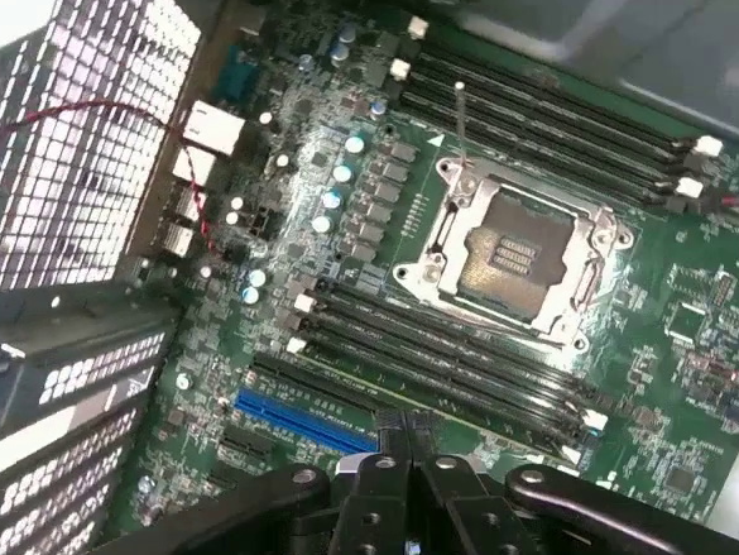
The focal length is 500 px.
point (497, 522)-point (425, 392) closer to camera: point (497, 522)
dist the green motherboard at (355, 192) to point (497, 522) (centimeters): 18.4
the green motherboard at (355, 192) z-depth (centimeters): 24.5
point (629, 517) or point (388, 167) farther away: point (388, 167)
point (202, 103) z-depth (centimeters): 21.7
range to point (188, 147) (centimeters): 22.0
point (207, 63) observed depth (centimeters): 21.8
